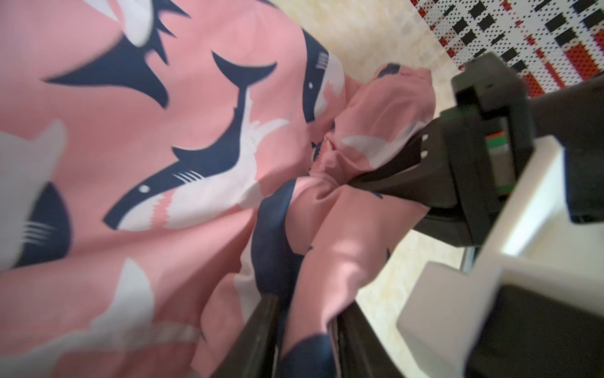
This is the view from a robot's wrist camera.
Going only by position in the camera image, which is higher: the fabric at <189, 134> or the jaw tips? the fabric at <189, 134>
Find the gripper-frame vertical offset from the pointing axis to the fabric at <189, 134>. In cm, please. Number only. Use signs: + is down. -5.5
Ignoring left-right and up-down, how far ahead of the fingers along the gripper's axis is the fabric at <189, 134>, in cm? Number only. 7.1
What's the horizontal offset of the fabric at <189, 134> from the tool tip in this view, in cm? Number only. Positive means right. -7.2
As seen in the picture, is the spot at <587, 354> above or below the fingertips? below
